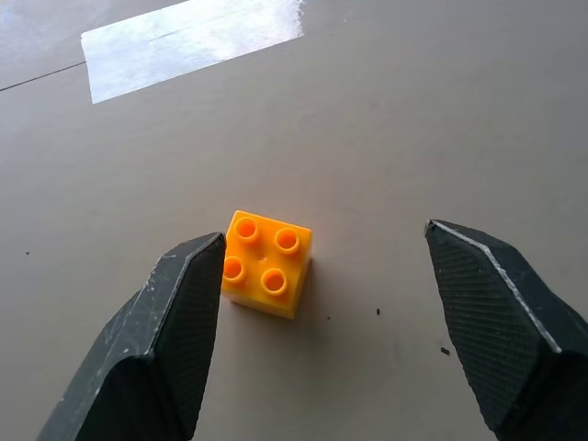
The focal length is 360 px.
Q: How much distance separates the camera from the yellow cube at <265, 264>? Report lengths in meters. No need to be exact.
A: 0.13 meters from the camera.
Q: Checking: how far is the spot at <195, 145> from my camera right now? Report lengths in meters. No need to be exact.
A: That's 0.18 meters.
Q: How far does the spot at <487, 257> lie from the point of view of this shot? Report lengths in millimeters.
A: 73 millimeters.
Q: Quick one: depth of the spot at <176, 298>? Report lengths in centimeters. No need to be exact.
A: 7 centimeters from the camera.
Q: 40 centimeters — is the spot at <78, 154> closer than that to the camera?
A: yep
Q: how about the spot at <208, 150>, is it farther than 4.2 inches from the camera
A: yep
